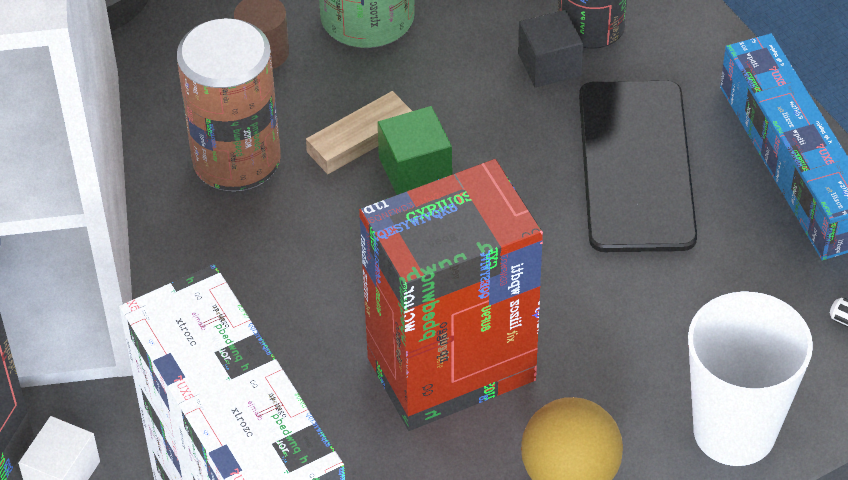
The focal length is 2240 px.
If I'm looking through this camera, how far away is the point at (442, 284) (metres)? 1.41 m
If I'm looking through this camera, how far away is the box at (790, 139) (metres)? 1.61 m
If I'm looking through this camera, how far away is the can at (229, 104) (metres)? 1.57 m
